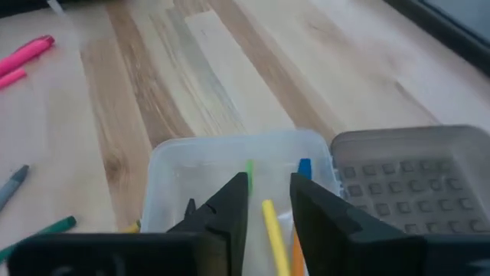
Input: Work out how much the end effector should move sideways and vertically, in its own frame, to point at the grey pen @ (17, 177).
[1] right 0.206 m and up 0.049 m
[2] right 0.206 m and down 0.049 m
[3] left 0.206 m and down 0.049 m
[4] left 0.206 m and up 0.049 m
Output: [3] left 0.206 m and down 0.049 m
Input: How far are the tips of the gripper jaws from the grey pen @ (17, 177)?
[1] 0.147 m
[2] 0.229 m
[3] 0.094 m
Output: [2] 0.229 m
